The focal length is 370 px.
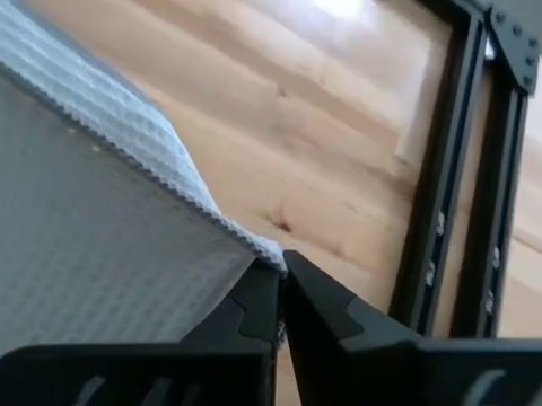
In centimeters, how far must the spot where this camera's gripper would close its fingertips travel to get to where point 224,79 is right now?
16.0

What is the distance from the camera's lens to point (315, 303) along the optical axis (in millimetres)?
72

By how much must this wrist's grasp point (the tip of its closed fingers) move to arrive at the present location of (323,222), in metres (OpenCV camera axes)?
(0.031, -0.006, 0.133)

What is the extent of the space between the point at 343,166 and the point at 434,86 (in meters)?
0.123

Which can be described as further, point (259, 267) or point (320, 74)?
point (320, 74)

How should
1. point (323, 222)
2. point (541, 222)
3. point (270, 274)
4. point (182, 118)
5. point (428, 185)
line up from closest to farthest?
point (270, 274), point (182, 118), point (323, 222), point (428, 185), point (541, 222)

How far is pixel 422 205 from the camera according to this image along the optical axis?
10.60 inches

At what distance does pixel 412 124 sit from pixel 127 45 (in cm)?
21.4

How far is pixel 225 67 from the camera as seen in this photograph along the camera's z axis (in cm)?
23.4

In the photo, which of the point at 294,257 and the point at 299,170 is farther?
the point at 299,170

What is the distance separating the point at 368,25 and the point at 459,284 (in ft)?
0.689

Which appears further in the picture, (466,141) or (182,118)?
(466,141)

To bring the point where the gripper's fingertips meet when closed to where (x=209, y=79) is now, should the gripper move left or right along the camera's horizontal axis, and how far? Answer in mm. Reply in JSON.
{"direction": "left", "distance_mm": 42}

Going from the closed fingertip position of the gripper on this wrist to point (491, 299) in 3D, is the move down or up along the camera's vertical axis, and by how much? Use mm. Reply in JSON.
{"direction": "down", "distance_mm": 49}

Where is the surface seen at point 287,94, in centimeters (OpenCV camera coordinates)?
(1.1, -7.4, 25.0)

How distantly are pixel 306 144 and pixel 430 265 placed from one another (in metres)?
0.116

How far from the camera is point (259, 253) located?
0.102m

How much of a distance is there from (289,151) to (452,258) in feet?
0.480

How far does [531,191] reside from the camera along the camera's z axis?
334mm

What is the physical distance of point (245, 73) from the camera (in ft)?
0.785

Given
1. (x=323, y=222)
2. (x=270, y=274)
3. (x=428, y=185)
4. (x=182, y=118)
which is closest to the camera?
(x=270, y=274)

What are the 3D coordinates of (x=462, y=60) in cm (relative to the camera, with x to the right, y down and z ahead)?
(15.3, -11.5, 30.2)

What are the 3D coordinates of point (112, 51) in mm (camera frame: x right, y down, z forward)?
(-92, -88, 206)

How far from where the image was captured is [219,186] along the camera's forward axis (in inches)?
8.55

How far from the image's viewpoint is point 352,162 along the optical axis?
261mm

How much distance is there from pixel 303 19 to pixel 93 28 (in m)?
0.145

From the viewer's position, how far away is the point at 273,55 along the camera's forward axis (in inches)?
9.89
